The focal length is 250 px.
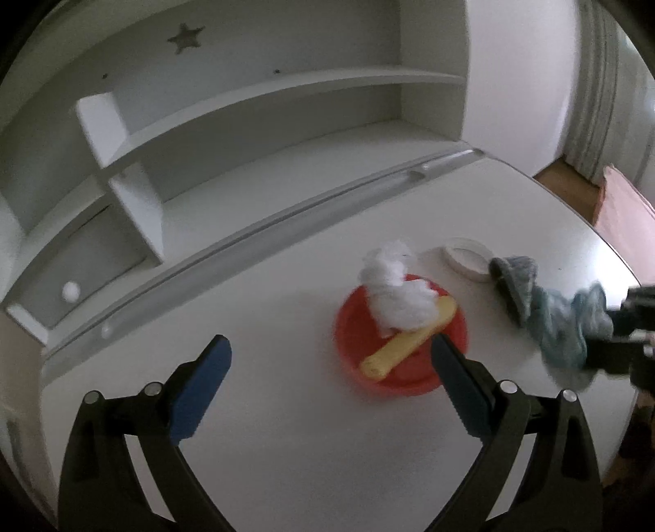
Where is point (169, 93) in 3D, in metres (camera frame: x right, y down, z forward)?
(-0.210, -0.229, 0.224)

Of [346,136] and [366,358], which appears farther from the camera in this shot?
[346,136]

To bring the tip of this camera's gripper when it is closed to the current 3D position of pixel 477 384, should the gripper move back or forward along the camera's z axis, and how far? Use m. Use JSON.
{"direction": "back", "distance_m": 0.064}

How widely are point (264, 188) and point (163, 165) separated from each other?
16.4cm

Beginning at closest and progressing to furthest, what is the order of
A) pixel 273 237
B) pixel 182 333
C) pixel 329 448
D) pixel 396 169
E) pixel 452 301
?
pixel 329 448 → pixel 452 301 → pixel 182 333 → pixel 273 237 → pixel 396 169

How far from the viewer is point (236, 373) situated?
15.9cm

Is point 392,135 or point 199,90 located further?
point 392,135

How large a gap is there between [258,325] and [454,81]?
16.31 inches

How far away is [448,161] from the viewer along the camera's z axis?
1.037 feet

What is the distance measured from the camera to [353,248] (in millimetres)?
222

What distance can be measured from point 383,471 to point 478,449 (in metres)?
0.063

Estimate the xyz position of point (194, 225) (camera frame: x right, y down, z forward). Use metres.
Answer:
(-0.161, -0.050, 0.271)

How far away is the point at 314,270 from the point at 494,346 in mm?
158

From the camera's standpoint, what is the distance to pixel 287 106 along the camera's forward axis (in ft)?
1.075

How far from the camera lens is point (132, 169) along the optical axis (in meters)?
0.220

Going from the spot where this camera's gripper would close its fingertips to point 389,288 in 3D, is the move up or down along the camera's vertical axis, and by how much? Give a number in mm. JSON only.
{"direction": "up", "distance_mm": 23}

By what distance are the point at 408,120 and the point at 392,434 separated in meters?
0.516

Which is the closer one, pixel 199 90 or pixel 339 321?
pixel 339 321

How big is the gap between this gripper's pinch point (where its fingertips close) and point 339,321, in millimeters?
21

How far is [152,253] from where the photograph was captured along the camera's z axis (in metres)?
0.226

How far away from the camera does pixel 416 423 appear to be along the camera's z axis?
127 millimetres

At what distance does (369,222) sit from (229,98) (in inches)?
7.98

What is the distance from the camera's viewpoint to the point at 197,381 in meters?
0.074

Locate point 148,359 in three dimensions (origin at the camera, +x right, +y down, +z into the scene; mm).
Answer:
(-155, 80, 166)

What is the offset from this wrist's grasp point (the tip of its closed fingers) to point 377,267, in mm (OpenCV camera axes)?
(29, -35, 14)

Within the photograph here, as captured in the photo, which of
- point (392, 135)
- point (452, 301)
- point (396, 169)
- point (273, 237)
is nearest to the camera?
point (452, 301)

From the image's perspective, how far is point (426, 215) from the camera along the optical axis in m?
0.243
